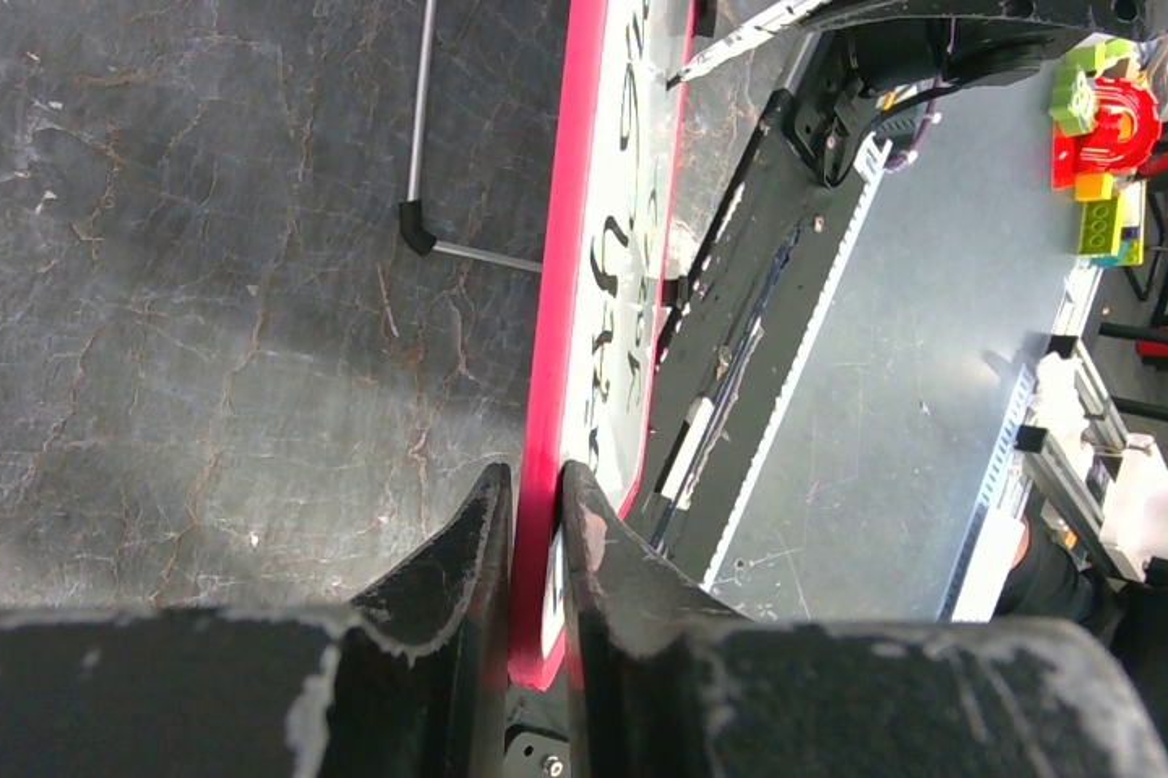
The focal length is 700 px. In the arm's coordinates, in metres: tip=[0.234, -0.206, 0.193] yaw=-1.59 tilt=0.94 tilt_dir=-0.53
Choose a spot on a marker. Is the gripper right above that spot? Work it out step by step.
Marker: at (712, 55)
Going straight down, the gripper lands at: (300, 399)
Offset right in the picture ≈ 0.139 m
Offset up in the picture ≈ 0.139 m
Picture right, in the arm's axes = (cos(yaw), sin(yaw)) = (cos(-1.59), sin(-1.59)) = (-0.019, -1.000)
Picture up, in the arm's axes = (-sin(yaw), cos(yaw)) = (1.000, -0.019)
Move = offset right · picture right + offset up · picture up = 0.139 · (-0.019, -1.000) + 0.139 · (1.000, -0.019) = (0.136, -0.142) m
Goal = tip + move = (0.234, -0.206) + (0.136, -0.142) = (0.370, -0.348) m
Length of the move = √(0.136² + (-0.142)²) = 0.197 m
Lined up (within 0.02 m)? 0.197 ≥ 0.02, so no
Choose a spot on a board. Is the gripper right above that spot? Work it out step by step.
Board: at (575, 336)
Going straight down, the gripper lands at: (300, 399)
Offset right in the picture ≈ -0.003 m
Offset up in the picture ≈ 0.030 m
Picture right, in the arm's axes = (cos(yaw), sin(yaw)) = (cos(-1.59), sin(-1.59)) = (-0.019, -1.000)
Picture up, in the arm's axes = (-sin(yaw), cos(yaw)) = (1.000, -0.019)
Move = offset right · picture right + offset up · picture up = -0.003 · (-0.019, -1.000) + 0.030 · (1.000, -0.019) = (0.030, 0.002) m
Goal = tip + move = (0.234, -0.206) + (0.030, 0.002) = (0.264, -0.204) m
Length of the move = √(0.030² + 0.002²) = 0.030 m
Lined up (within 0.02 m)? 0.030 ≥ 0.02, so no
